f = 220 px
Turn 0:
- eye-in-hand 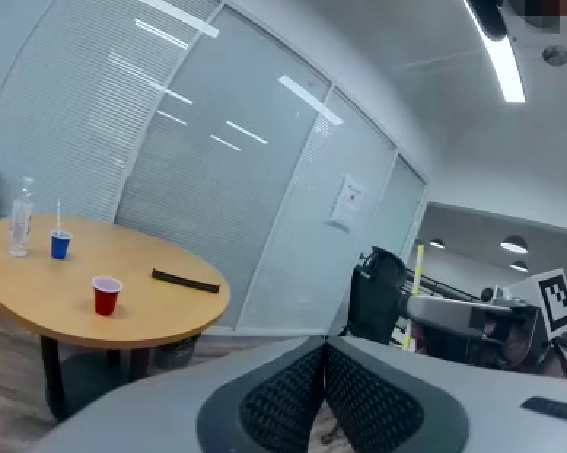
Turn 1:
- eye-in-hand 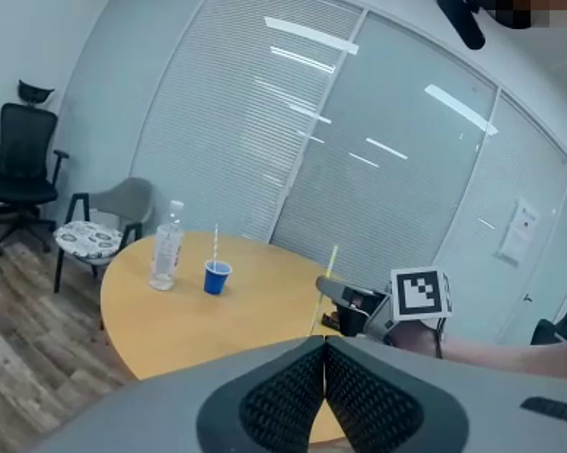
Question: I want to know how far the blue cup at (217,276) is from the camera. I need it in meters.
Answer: Looks like 0.59 metres.

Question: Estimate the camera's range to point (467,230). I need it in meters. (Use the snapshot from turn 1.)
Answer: 1.20 metres or so.

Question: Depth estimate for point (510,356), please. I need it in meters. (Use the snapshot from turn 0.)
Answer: Point (510,356) sits about 0.12 metres away.

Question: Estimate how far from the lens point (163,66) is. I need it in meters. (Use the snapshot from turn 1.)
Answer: The depth is 1.28 metres.

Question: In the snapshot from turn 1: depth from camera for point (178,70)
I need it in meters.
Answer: Approximately 1.28 metres.

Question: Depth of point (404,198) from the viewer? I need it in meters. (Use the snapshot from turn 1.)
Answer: About 1.23 metres from the camera.

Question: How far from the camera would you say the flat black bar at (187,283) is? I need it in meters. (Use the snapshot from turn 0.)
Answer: Depth: 0.84 metres.

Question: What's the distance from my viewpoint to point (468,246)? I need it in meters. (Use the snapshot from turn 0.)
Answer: Estimated at 3.55 metres.

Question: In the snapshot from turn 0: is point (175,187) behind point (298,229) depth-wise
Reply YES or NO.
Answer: NO.

